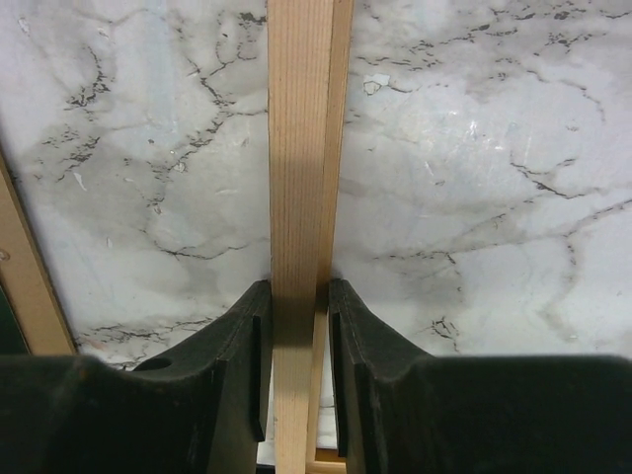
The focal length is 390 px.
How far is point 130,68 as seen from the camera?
0.11 meters

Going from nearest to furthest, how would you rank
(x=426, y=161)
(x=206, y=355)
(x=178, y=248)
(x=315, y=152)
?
(x=206, y=355) < (x=315, y=152) < (x=426, y=161) < (x=178, y=248)

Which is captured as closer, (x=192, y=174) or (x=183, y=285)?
(x=192, y=174)

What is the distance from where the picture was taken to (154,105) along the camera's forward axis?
11.6 cm

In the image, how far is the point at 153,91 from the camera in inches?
4.48

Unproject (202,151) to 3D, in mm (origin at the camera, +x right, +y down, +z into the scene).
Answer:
(-37, -28, 124)

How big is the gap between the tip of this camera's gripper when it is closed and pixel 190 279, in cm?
4.5

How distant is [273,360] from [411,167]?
3.32 inches

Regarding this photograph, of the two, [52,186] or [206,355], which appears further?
[52,186]

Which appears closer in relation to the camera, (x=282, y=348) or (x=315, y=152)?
(x=315, y=152)

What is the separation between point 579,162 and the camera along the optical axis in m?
0.12

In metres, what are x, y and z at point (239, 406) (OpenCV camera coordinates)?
(-0.016, 0.035, 0.080)

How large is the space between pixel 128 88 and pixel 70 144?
0.03 m

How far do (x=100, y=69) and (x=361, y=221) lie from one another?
93mm

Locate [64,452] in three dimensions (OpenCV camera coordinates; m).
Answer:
(-0.021, 0.018, 0.032)

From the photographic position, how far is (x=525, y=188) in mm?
126

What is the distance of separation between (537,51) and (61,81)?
13.6cm

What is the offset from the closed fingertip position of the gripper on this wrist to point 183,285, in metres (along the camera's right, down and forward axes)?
(-0.048, -0.001, 0.005)

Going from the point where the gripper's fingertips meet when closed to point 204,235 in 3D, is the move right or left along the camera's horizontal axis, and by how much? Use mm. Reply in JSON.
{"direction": "left", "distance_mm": 35}

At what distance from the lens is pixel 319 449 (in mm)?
214

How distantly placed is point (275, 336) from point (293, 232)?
0.140 feet

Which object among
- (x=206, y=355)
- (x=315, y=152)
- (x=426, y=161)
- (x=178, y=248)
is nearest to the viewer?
(x=206, y=355)

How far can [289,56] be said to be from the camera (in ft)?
0.30

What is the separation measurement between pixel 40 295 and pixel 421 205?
15.1 cm

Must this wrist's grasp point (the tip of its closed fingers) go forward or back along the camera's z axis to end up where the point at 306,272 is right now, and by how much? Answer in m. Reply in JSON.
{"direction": "back", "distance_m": 0.028}

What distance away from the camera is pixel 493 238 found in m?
0.14

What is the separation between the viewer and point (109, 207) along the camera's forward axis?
0.445ft
